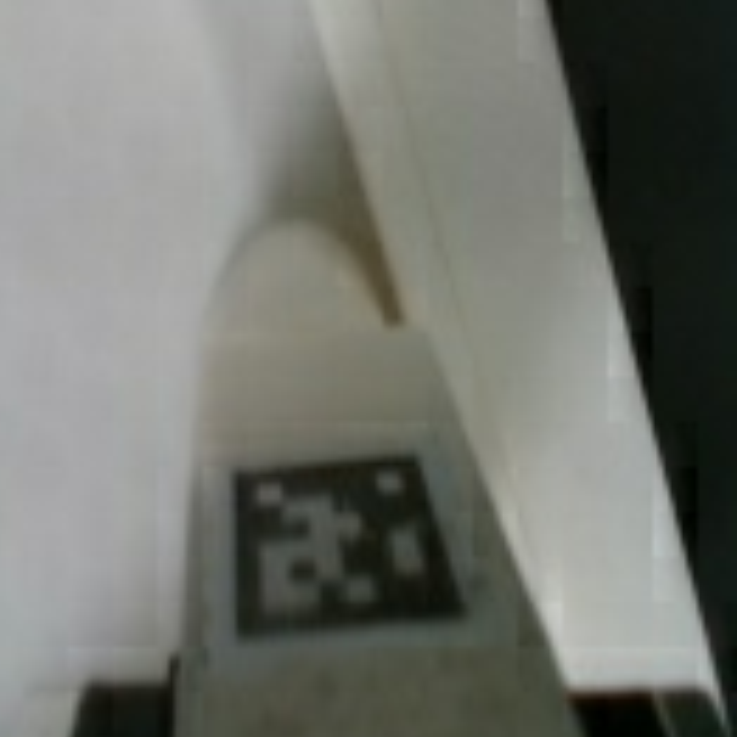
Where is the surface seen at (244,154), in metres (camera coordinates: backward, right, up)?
(-0.141, -0.020, 0.019)

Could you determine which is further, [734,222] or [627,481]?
[734,222]

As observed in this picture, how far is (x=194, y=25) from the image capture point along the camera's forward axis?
0.14m

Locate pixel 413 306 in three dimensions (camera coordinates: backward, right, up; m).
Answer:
(-0.124, 0.006, 0.005)

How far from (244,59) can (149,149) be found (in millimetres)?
17

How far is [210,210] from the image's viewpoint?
14.2 centimetres

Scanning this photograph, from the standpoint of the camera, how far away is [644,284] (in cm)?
16.0

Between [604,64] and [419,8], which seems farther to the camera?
[604,64]

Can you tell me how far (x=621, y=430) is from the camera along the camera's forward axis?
0.13 m

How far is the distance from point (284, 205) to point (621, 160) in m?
0.06

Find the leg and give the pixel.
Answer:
(475,109)

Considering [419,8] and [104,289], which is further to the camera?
[104,289]

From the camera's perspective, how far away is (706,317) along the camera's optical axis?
163mm

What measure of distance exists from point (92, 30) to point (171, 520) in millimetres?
47

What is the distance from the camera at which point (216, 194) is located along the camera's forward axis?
0.14 m

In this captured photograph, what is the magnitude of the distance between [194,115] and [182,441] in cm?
3.1

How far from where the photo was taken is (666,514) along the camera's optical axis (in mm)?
137

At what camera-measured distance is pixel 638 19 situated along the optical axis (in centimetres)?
15.1
